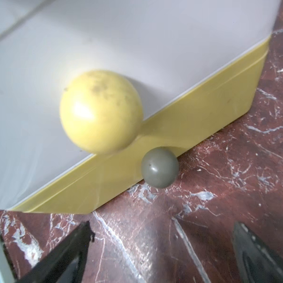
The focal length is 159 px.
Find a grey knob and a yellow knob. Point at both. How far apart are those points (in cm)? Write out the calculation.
Grey knob: pixel (160, 168), depth ≈ 11.0 cm
Yellow knob: pixel (100, 111), depth ≈ 4.7 cm
Difference across the image ≈ 3.1 cm
Depth difference = 11.0 - 4.7 = 6.3 cm
Total distance = √(difference across the image² + depth difference²) = √(3.1² + 6.3²) = 7.0 cm
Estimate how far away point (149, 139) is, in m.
0.106
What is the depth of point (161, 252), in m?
0.131
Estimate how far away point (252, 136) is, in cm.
14.4
